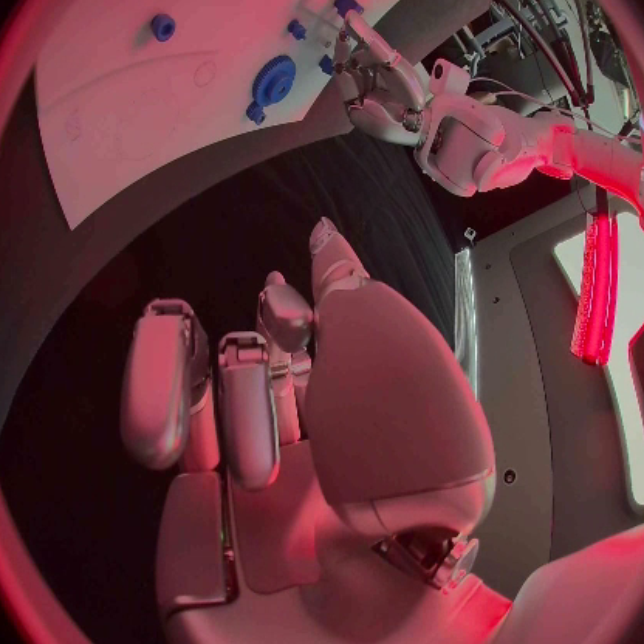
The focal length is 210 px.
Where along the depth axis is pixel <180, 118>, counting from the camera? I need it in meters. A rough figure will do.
0.14 m
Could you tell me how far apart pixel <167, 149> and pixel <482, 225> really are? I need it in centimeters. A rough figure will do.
309 cm
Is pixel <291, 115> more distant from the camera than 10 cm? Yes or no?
Yes
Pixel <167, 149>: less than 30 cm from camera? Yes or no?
Yes
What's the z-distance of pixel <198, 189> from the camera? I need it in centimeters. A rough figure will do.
28 cm
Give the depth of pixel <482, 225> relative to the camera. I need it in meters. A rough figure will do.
2.10 m
